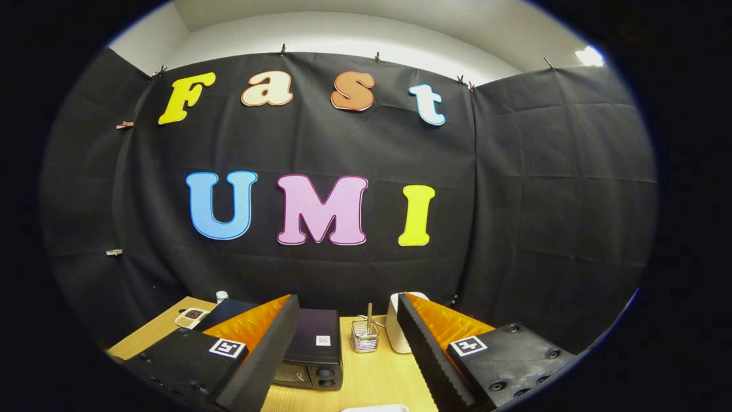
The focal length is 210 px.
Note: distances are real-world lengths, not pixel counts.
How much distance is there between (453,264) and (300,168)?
2.824ft

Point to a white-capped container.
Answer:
(222, 296)

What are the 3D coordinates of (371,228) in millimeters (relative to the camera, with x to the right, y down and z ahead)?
(24, 104, 848)

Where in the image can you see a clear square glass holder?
(364,337)

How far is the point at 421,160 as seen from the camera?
902 mm

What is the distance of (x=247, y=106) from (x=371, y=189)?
0.667m

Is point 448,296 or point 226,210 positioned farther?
point 448,296

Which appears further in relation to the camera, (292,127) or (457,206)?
(457,206)

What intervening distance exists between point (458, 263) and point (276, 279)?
0.842 metres

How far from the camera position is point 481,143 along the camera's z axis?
0.959 m

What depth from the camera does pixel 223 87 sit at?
0.664 m

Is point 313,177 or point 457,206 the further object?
point 457,206

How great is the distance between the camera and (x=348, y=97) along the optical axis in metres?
0.801

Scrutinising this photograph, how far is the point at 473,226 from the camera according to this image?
98.2cm

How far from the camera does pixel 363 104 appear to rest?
0.816 m

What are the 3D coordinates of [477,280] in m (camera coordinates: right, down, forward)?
(0.573, 0.428, 0.920)

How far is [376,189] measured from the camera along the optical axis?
2.787 feet

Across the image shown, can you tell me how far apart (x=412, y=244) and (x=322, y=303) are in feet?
1.574

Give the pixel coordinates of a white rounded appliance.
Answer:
(395, 322)

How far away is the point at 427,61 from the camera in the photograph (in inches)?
35.72
